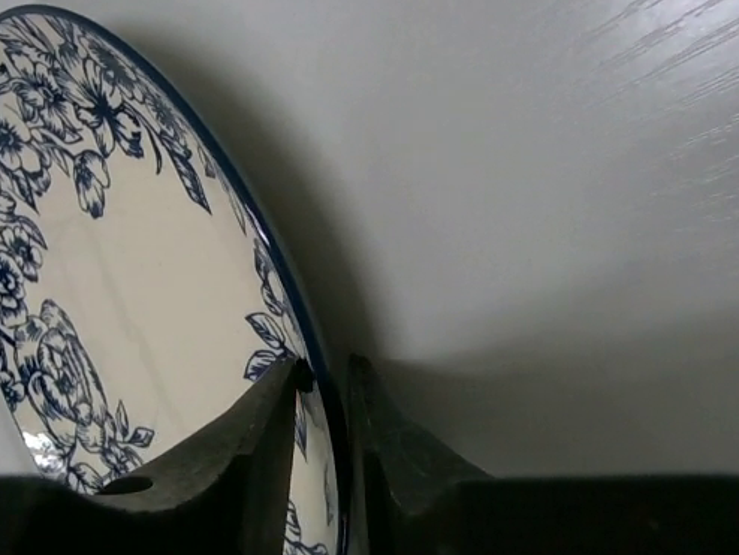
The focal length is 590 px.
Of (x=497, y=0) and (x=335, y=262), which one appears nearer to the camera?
(x=497, y=0)

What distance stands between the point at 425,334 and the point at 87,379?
165mm

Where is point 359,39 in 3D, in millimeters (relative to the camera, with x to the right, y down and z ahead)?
(-2, -51, 128)

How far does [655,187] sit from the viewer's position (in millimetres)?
101

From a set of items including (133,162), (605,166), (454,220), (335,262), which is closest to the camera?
(605,166)

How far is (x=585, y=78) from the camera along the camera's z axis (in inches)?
4.07

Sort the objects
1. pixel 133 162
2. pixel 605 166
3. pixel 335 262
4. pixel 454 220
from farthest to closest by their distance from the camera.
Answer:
1. pixel 133 162
2. pixel 335 262
3. pixel 454 220
4. pixel 605 166

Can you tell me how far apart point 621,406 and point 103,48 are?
0.492 ft

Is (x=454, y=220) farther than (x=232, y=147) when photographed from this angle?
No

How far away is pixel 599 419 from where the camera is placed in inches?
4.69

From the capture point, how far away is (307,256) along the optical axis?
0.514 feet

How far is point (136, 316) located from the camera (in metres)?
0.202

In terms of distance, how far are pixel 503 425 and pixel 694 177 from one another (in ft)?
0.214

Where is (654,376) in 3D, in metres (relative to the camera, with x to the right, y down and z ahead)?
(0.052, 0.018, 0.110)

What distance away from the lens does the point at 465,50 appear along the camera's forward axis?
0.377 feet

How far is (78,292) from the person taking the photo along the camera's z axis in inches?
8.78

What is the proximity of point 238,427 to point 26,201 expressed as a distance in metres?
0.175

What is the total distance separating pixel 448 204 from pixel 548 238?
22mm

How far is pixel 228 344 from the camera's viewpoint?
0.564 ft

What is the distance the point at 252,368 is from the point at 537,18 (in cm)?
11.3

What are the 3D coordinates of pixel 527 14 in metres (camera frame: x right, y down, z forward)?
(0.028, -0.046, 0.106)

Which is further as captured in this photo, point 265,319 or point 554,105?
point 265,319

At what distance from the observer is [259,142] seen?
0.156m
